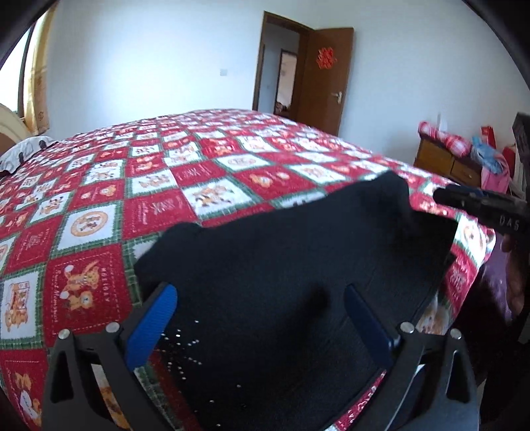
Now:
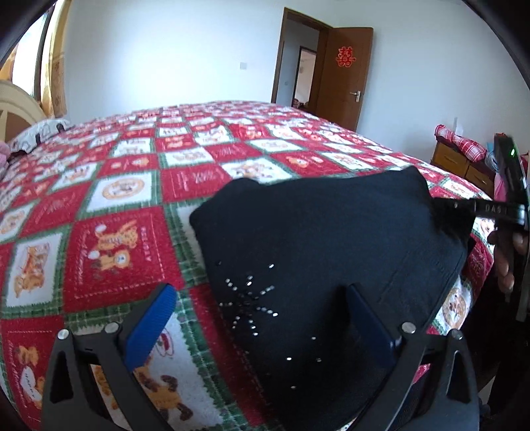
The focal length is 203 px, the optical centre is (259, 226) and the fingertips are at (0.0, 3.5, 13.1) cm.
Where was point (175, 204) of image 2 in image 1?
[132, 241]
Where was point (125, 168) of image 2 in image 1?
[93, 198]
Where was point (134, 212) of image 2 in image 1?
[97, 250]
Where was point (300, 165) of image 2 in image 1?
[263, 185]
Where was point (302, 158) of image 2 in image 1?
[267, 176]
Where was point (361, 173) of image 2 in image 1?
[330, 187]
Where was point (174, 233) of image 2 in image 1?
[129, 273]
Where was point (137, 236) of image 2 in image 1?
[99, 277]
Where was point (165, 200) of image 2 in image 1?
[123, 236]
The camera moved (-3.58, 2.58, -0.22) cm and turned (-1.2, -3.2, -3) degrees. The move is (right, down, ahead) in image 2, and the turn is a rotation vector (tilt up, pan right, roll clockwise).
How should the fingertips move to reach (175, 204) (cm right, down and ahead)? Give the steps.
In image 1: (132, 241)
Lens distortion: too large to triangulate
Estimated depth ≈ 18.2 cm
Right of the camera ≈ -8.0 cm
Down from the camera ≈ -2.1 cm
From the fingertips = (right, down, depth) - fingertips = (-8.0, -2.1, 18.2) - (0.0, 3.5, 13.1) = (-8.0, -5.6, 5.1) cm
Between the fingers? no
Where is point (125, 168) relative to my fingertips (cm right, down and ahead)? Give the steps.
In image 1: (93, 198)
Lens distortion: too large to triangulate
Estimated depth ≈ 23.5 cm
Right of the camera ≈ -19.1 cm
Down from the camera ≈ -8.3 cm
From the fingertips = (right, down, depth) - fingertips = (-19.1, -8.3, 23.5) - (0.0, 3.5, 13.1) = (-19.1, -11.8, 10.4) cm
Between the fingers? no
